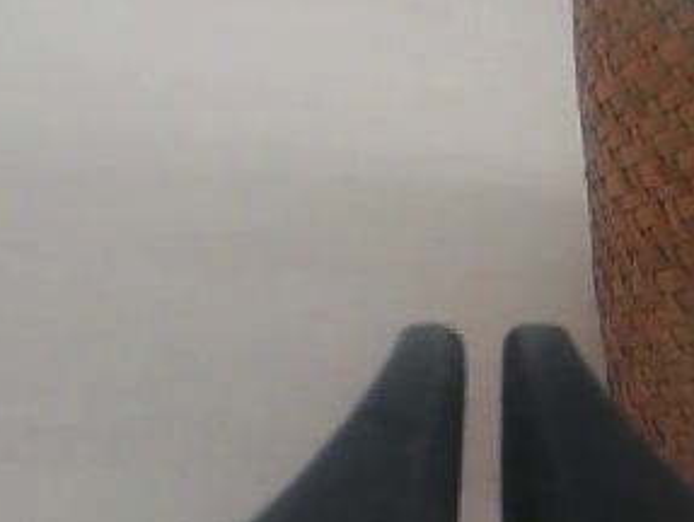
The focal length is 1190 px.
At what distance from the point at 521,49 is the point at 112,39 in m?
0.190

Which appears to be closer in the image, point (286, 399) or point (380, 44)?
point (286, 399)

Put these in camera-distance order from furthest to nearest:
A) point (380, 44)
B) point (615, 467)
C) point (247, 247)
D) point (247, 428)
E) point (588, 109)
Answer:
point (380, 44) → point (247, 247) → point (247, 428) → point (588, 109) → point (615, 467)

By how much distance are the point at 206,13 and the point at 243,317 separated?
0.731ft

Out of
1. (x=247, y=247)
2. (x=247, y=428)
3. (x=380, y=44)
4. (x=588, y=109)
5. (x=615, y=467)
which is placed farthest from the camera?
(x=380, y=44)

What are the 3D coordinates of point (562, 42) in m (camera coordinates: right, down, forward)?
(0.102, -0.104, 0.555)

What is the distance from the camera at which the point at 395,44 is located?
21.86 inches

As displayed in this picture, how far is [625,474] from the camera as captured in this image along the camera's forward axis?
8.6 centimetres

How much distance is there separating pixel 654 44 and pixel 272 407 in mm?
180

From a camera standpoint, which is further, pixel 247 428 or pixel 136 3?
pixel 136 3

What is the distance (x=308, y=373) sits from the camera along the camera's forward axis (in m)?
0.390

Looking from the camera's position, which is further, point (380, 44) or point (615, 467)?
point (380, 44)

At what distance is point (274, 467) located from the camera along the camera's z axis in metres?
0.360

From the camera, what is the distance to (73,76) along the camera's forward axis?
54.0 centimetres

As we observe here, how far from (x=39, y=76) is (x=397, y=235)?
0.641 ft

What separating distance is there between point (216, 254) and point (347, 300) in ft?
0.177

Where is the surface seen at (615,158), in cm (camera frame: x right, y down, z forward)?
(6.7, -2.5, 29.0)

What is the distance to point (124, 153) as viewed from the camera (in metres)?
0.491

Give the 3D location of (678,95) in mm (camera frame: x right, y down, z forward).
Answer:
(72, -36, 251)

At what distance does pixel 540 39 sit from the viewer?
0.559 m

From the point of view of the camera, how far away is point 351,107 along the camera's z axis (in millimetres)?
516

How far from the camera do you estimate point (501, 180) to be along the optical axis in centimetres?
47.0

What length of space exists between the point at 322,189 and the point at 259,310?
7.1cm
